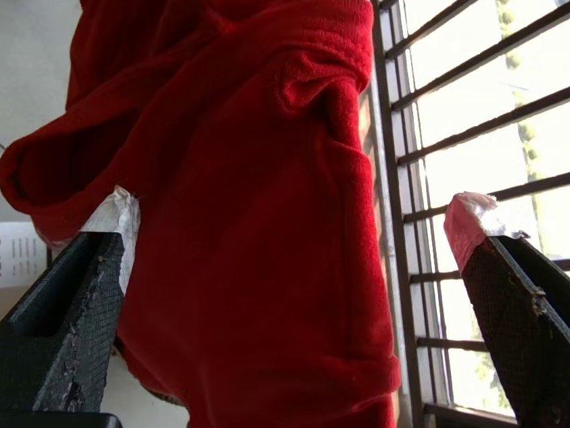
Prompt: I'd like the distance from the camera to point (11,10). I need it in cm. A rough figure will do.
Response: 96

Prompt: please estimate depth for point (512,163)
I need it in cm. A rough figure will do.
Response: 80

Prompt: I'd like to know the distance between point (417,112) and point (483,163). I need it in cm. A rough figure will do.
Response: 20

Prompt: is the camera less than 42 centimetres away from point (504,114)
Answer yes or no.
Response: no

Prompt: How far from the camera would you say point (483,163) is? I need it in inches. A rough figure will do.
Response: 33

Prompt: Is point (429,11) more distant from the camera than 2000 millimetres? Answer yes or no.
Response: no

